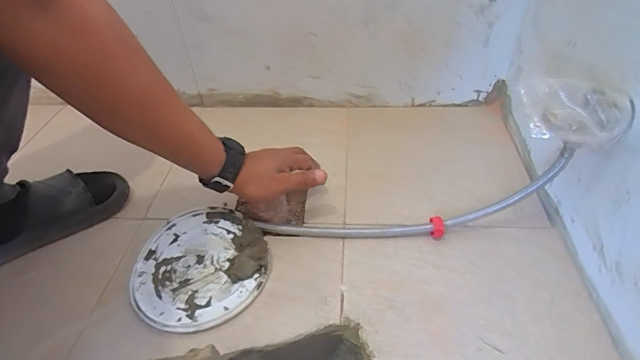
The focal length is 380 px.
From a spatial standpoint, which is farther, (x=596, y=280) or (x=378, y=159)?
(x=378, y=159)

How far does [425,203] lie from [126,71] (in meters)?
0.417

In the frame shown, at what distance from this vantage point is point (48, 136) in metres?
0.738

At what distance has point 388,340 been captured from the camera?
16.19 inches

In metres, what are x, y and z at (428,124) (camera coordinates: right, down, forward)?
(0.206, -0.105, 0.716)

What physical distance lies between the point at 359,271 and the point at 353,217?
0.092 m

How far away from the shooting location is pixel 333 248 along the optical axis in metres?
0.508

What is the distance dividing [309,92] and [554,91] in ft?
1.496

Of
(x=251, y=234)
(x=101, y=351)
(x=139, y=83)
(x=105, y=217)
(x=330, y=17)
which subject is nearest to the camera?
(x=139, y=83)

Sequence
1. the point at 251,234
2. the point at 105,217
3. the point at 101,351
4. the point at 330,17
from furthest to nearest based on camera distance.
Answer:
the point at 330,17 → the point at 105,217 → the point at 251,234 → the point at 101,351

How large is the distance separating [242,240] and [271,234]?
4.2 centimetres

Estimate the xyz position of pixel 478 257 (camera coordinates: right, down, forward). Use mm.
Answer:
(202, 99, 481)

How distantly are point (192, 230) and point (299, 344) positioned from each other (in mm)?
216

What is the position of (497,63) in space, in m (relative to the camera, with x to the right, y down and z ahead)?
(0.319, -0.209, 0.677)

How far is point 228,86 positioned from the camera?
75.8cm

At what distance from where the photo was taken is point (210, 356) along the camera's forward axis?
40.9 cm

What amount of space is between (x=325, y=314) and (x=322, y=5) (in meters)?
0.505

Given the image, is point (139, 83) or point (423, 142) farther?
point (423, 142)

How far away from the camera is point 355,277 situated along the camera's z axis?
47.1 cm

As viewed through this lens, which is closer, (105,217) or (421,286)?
(421,286)

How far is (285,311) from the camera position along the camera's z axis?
0.442 meters

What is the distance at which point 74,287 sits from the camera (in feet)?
1.629

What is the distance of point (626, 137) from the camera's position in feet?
1.254
